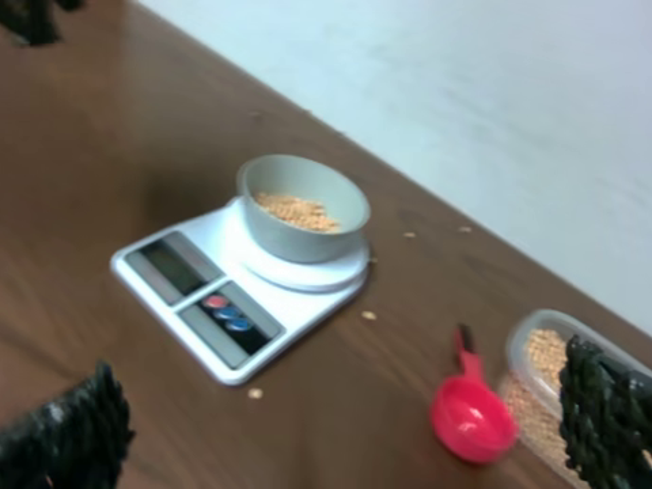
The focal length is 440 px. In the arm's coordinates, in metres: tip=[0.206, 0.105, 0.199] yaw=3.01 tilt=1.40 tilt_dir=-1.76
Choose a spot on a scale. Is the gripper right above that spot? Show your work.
Scale: pixel (212, 295)
Spot straight below the gripper: below the picture
Error right in the picture ≈ -0.042 m
Error up in the picture ≈ 0.211 m
Picture right, in the arm's axes = (cos(yaw), sin(yaw)) = (cos(3.01), sin(3.01)) = (-0.991, 0.131)
Picture up, in the arm's axes = (-sin(yaw), cos(yaw)) = (-0.131, -0.991)
Move = error right × picture right + error up × picture up = -0.042 × (-0.991, 0.131) + 0.211 × (-0.131, -0.991) = (0.014, -0.215) m
New position = tip + move = (0.206, 0.105) + (0.014, -0.215) = (0.220, -0.110) m
Distance to move = √(0.014² + (-0.215)²) = 0.215 m
Lined up (within 0.02 m)? 0.215 ≥ 0.02, so no
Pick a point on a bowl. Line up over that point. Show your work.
Bowl: pixel (302, 205)
Spot straight below the gripper: below the picture
Error right in the picture ≈ 0.015 m
Error up in the picture ≈ 0.327 m
Picture right, in the arm's axes = (cos(yaw), sin(yaw)) = (cos(3.01), sin(3.01)) = (-0.991, 0.131)
Picture up, in the arm's axes = (-sin(yaw), cos(yaw)) = (-0.131, -0.991)
Move = error right × picture right + error up × picture up = 0.015 × (-0.991, 0.131) + 0.327 × (-0.131, -0.991) = (-0.058, -0.322) m
New position = tip + move = (0.206, 0.105) + (-0.058, -0.322) = (0.148, -0.217) m
Distance to move = √((-0.058)² + (-0.322)²) = 0.327 m
Lined up before moving (within 0.02 m)? 0.327 ≥ 0.02, so no
